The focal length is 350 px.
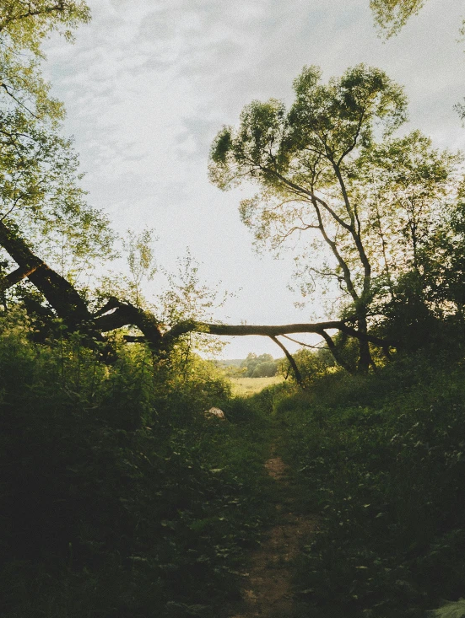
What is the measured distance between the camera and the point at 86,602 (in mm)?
3335

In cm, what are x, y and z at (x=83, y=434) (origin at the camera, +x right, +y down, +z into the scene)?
(-212, 180, 497)

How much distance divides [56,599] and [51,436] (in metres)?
1.86

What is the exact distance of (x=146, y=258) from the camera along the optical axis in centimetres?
1670

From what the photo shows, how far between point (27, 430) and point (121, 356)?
2960 mm

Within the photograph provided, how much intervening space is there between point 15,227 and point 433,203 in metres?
21.6

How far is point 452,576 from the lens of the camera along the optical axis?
3.28m

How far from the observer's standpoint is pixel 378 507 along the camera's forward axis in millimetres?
4937

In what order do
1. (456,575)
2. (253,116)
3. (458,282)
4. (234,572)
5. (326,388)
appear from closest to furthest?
(456,575) → (234,572) → (458,282) → (326,388) → (253,116)

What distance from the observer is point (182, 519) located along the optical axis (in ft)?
16.7

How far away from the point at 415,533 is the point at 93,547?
3.82 meters

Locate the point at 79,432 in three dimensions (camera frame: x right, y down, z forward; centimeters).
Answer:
(-217, 175, 495)

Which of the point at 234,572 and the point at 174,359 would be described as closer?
the point at 234,572

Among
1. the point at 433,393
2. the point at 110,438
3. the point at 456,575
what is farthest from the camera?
the point at 433,393

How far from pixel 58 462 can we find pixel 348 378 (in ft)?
48.1

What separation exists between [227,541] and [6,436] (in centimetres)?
327

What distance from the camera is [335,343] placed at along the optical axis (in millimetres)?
20724

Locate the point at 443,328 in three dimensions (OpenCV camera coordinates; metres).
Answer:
(8.54, 0.79, 14.11)

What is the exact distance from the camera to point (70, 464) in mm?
4694

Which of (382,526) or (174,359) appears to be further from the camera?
(174,359)

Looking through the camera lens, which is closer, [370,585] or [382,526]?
[370,585]

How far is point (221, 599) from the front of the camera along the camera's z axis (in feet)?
12.4

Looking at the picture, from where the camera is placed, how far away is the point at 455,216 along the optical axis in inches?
575
